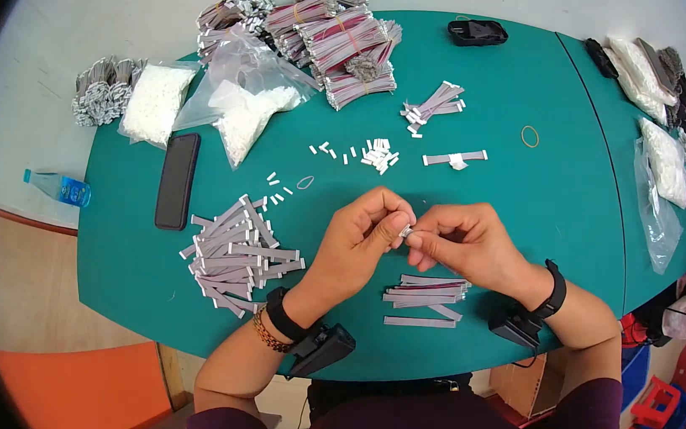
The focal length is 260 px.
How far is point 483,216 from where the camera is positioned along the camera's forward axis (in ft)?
0.643

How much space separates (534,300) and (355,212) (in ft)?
0.654

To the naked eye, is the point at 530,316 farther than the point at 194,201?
No

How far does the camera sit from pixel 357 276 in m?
0.215

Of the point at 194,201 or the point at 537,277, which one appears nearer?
the point at 537,277

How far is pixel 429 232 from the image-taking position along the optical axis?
21.9 centimetres

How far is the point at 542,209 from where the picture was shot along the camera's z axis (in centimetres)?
27.3

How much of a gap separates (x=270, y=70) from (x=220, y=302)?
325mm

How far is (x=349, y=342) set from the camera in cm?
22.7

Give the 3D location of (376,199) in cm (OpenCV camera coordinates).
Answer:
(2.9, -1.4, 22.7)

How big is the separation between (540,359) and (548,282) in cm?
67.8

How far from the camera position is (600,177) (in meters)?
0.262

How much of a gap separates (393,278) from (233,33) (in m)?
0.376

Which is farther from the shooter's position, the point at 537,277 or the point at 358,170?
the point at 358,170

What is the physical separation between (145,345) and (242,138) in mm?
1178

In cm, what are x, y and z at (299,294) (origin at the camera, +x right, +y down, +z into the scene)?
(-4.0, 7.3, 22.6)

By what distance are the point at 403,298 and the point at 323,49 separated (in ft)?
1.020

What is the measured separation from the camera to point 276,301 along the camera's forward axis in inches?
9.31

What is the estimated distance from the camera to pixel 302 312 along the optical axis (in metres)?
0.223

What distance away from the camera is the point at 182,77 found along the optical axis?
352 mm

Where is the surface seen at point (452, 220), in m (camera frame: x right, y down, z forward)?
(0.094, 0.005, 0.208)
